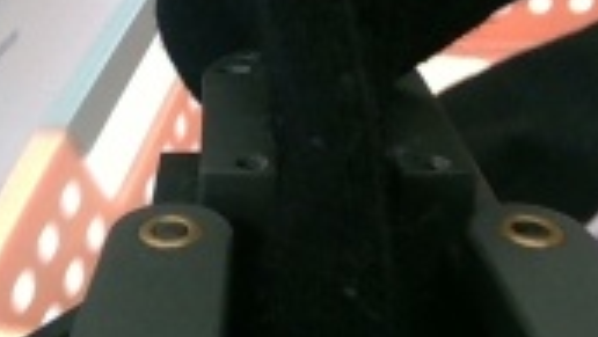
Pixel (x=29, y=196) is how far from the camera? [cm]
19.6cm
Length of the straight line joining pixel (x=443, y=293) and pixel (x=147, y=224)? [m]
0.031m
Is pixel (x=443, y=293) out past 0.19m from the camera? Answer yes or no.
no
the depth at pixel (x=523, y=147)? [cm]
22.7cm
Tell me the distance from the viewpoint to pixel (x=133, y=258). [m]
0.069m
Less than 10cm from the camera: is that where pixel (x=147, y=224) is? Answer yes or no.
yes
